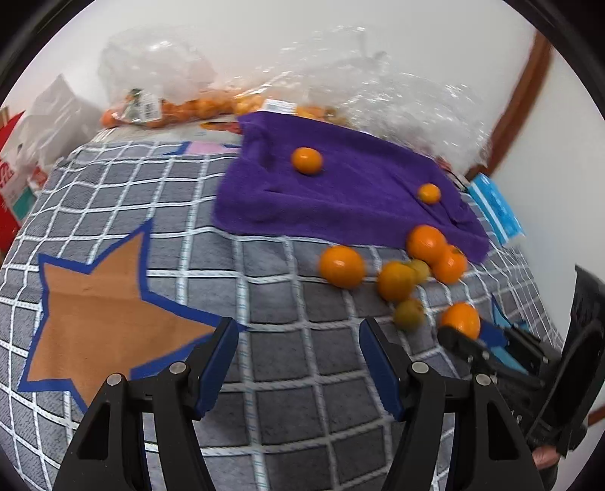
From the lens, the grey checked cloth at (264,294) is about 0.160 metres away.
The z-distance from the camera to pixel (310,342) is 0.147 metres.
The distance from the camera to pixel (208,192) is 0.200 metres.
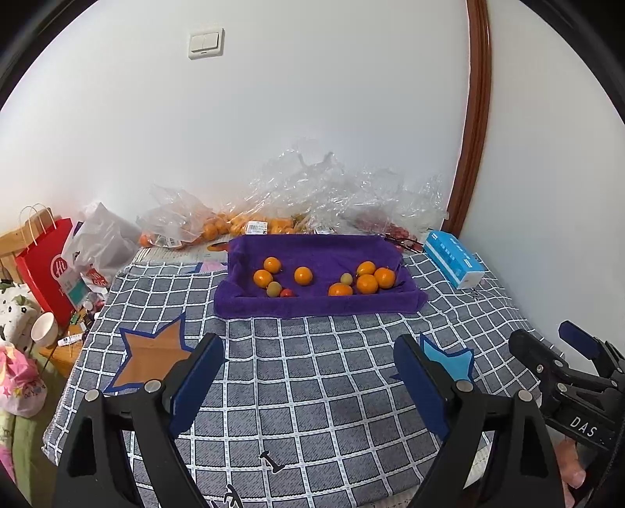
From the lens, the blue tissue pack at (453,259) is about 0.470 metres away.
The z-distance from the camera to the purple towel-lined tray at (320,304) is 0.383 metres.
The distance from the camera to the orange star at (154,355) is 0.290 metres.
